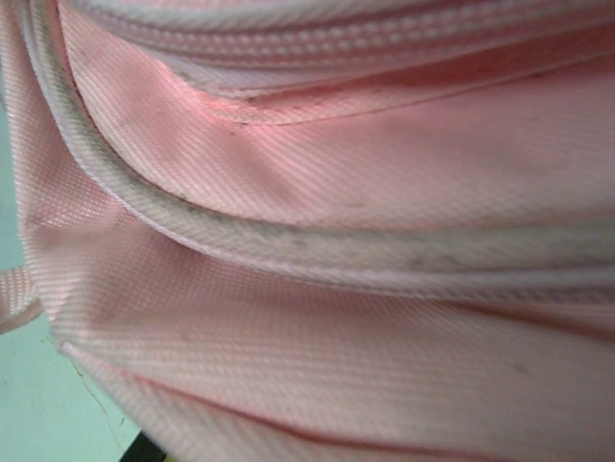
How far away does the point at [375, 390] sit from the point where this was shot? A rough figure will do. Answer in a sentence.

It's roughly 0.06m from the lens.

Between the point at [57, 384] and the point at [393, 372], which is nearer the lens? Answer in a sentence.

The point at [393, 372] sits closer.

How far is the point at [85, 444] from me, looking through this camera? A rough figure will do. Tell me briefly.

Close to 0.15m.

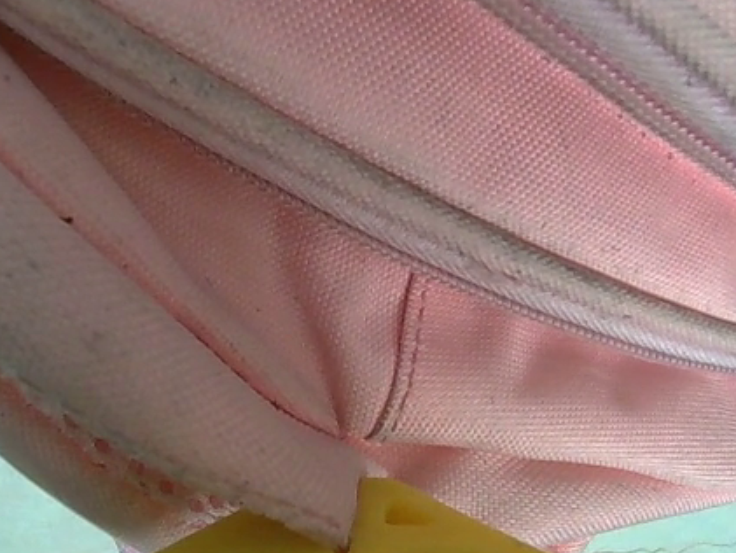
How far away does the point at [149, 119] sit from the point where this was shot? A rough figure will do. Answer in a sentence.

It's roughly 0.08m from the lens.

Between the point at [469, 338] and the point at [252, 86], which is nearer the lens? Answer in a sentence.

The point at [252, 86] sits closer.

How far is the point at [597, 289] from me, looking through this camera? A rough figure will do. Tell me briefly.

Close to 0.09m.

